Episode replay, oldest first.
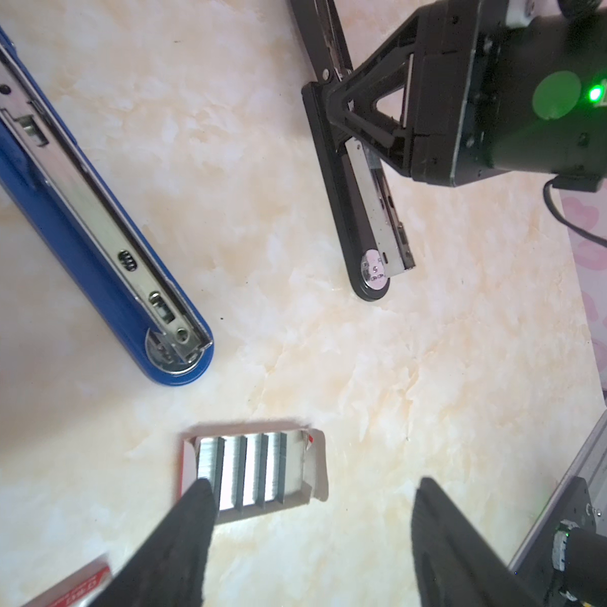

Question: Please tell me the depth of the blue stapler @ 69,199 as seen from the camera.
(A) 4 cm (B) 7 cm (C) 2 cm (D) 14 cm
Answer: D

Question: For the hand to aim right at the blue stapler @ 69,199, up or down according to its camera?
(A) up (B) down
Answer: A

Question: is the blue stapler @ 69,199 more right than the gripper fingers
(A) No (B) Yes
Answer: A

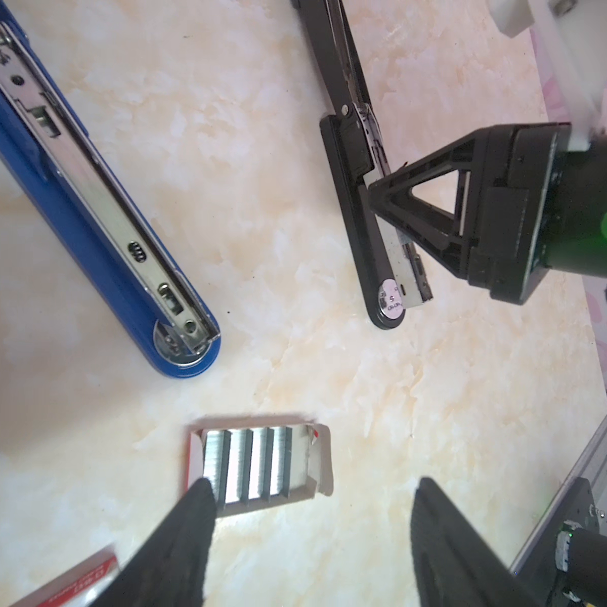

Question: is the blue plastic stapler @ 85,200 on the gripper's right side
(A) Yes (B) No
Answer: B

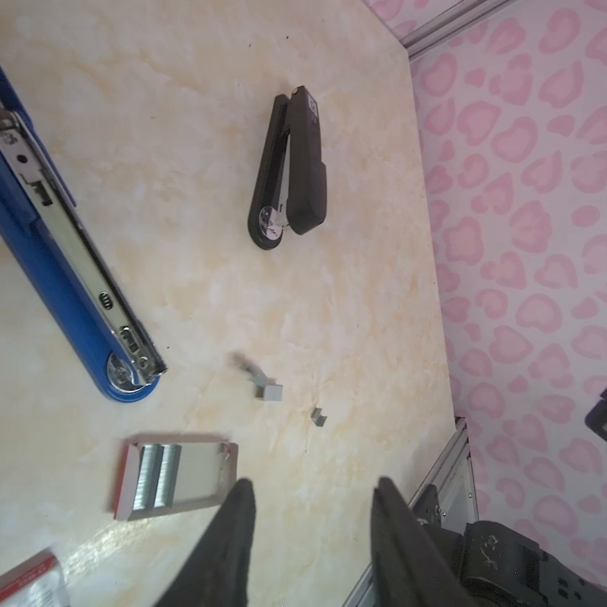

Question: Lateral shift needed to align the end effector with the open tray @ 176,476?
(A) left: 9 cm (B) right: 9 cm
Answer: A

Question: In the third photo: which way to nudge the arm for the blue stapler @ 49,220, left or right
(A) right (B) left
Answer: B

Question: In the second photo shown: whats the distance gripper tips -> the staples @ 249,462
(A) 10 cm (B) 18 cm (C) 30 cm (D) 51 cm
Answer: A

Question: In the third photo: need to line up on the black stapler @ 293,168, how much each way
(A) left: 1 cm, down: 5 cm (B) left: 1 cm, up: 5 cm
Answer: B

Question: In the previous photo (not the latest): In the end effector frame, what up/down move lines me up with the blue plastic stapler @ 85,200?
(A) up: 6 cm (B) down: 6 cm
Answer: A

